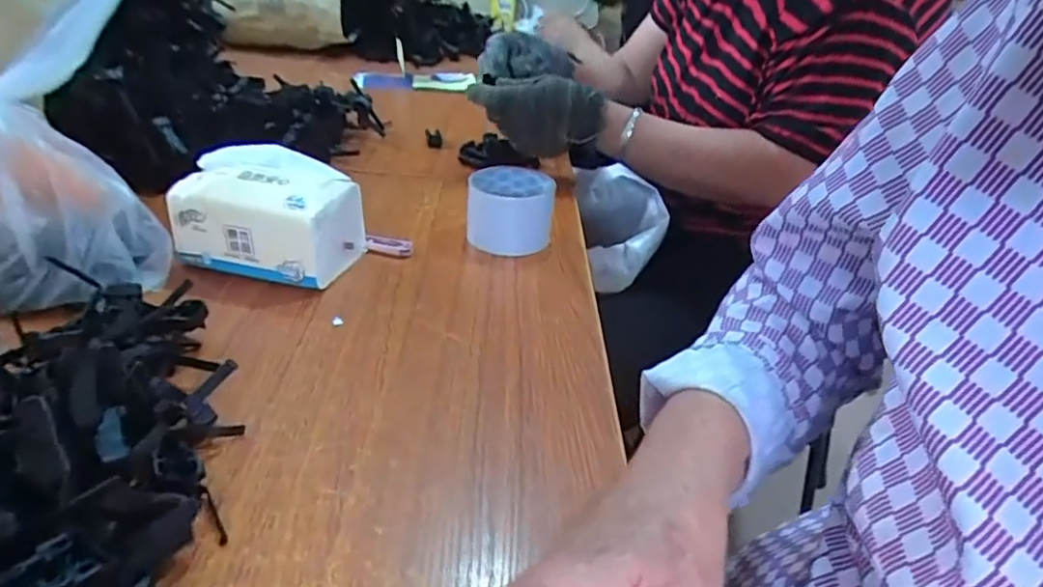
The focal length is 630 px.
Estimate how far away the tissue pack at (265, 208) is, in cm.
55.2
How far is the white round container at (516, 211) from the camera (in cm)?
63.8
